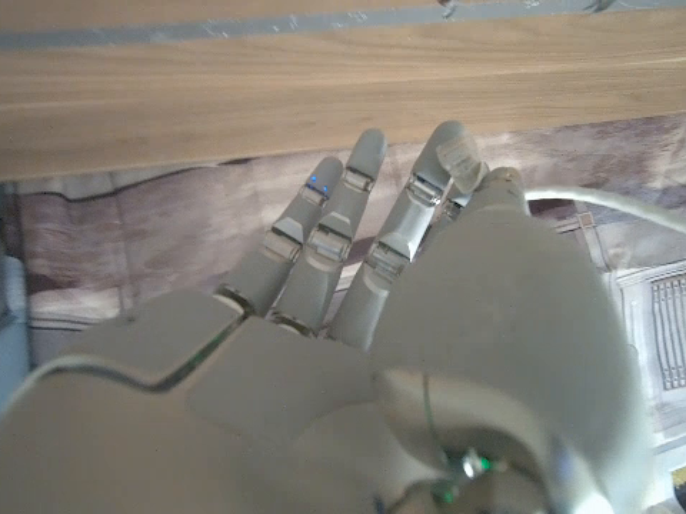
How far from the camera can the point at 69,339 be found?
0.499 m

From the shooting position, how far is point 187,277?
52.6cm

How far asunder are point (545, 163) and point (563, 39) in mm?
254

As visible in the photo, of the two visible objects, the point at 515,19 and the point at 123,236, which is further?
the point at 123,236

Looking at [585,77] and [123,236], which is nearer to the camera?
[585,77]

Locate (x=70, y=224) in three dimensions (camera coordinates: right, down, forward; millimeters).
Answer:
(-431, -46, 535)

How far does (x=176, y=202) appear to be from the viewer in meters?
0.539

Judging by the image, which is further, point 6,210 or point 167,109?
point 6,210

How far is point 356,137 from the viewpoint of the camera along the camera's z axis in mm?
517

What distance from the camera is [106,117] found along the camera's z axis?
0.389 m

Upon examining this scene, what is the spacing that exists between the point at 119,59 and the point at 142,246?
0.998ft

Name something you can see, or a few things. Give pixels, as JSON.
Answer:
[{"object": "cable", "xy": [655, 216]}]

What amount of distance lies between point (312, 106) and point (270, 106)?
0.052 m

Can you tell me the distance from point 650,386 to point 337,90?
0.700 meters

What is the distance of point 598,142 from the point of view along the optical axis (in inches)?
23.10

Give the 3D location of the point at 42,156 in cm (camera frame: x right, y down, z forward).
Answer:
(-39.6, -12.2, 44.9)

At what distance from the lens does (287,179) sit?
0.540 meters

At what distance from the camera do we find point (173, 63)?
1.056 ft
